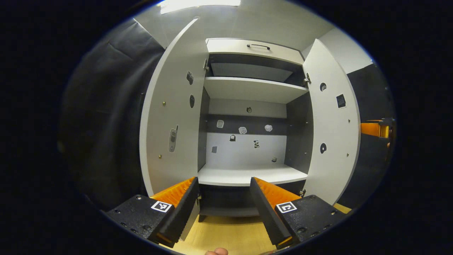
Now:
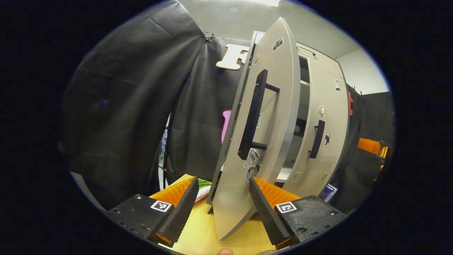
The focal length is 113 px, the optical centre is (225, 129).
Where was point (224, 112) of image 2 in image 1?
hidden
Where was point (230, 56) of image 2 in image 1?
hidden
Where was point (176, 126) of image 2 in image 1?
hidden
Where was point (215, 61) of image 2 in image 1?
hidden
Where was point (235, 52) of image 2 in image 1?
hidden
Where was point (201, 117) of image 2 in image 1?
hidden
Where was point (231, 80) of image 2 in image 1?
hidden
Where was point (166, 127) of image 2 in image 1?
hidden
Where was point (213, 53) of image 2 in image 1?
hidden
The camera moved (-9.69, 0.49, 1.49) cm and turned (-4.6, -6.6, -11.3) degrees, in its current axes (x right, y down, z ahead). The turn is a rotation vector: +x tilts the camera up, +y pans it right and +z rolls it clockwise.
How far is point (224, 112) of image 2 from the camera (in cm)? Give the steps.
Match in image 1: hidden, so can't triangulate
Depth ≈ 70.9 cm
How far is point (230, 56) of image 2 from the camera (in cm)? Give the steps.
Match in image 1: hidden, so can't triangulate
Depth ≈ 66.9 cm
